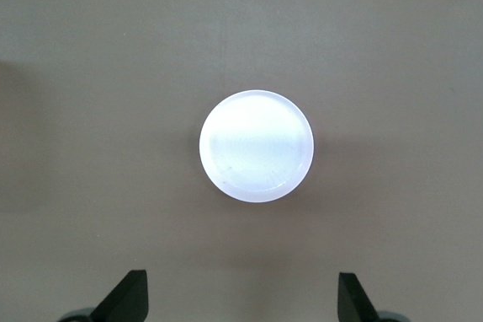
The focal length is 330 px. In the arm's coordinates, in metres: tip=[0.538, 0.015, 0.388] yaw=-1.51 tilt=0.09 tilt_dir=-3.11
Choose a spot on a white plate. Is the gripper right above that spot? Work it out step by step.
White plate: at (257, 139)
Spot straight below the gripper: (259, 149)
Offset right in the picture: about -0.003 m
Offset up in the picture: about 0.018 m
Picture right, in the arm's axes = (cos(yaw), sin(yaw)) = (cos(-1.51), sin(-1.51)) = (0.061, -0.998)
Picture up, in the arm's axes = (-sin(yaw), cos(yaw)) = (0.998, 0.061)
Move = offset right * picture right + offset up * picture up = -0.003 * (0.061, -0.998) + 0.018 * (0.998, 0.061) = (0.018, 0.004) m
Target = tip + move = (0.538, 0.015) + (0.018, 0.004) = (0.556, 0.019) m
Distance to move = sqrt(0.018^2 + 0.004^2) = 0.018 m
Lined up (within 0.02 m)? 0.018 < 0.02, so yes
